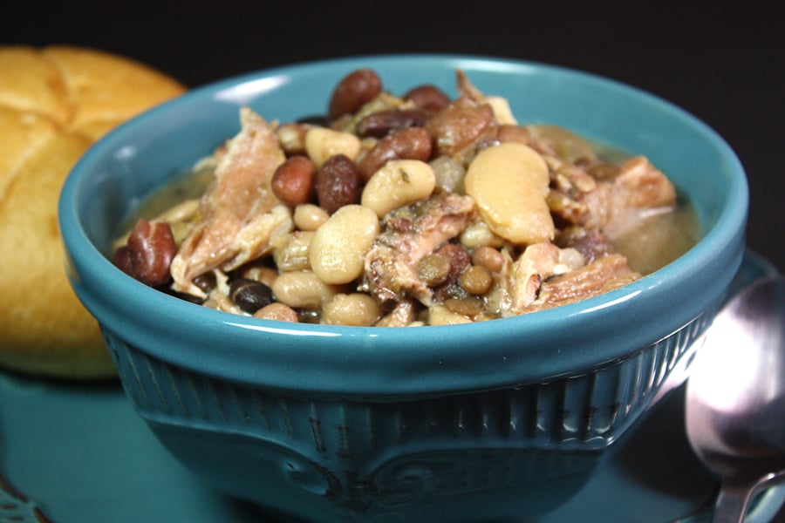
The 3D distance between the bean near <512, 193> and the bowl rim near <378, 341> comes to 55 mm.
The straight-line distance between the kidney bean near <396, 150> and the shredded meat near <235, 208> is 39 mm.
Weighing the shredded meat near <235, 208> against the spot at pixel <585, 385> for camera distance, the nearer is the spot at pixel <585, 385>.
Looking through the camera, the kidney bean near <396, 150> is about 282 mm away.
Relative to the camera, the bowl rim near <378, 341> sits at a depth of 235 mm.
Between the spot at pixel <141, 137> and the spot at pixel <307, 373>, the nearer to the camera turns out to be the spot at pixel <307, 373>.
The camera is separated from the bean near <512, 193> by 274 mm.
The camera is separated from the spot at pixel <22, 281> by 330 mm.
